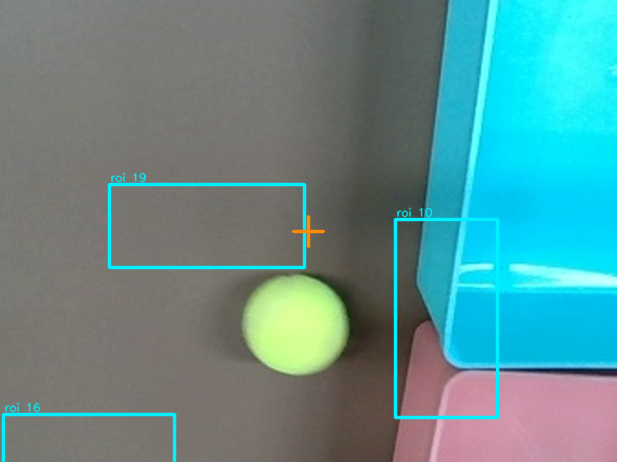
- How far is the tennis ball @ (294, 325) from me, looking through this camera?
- 45 cm.
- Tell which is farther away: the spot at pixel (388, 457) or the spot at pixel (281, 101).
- The spot at pixel (388, 457).
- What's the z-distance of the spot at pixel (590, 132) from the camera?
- 49 cm.
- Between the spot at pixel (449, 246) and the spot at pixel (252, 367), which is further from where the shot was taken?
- The spot at pixel (252, 367).
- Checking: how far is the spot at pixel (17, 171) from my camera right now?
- 45 cm.
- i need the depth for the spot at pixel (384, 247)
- 50 cm.
